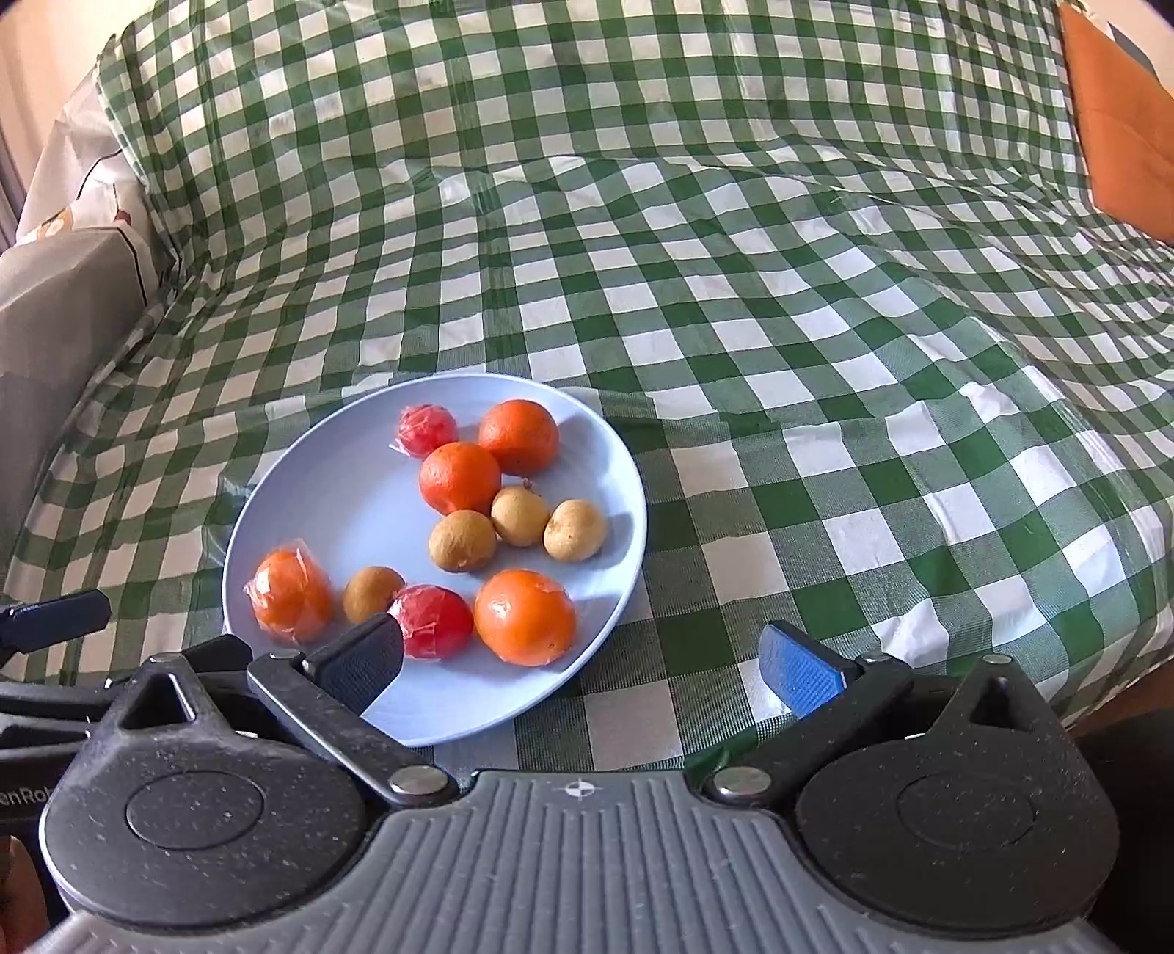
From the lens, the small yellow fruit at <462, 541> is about 9 inches away.
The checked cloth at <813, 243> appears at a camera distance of 16 inches.
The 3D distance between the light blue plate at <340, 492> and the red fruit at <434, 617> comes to 5 inches.
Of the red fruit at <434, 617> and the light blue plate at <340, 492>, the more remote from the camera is the light blue plate.
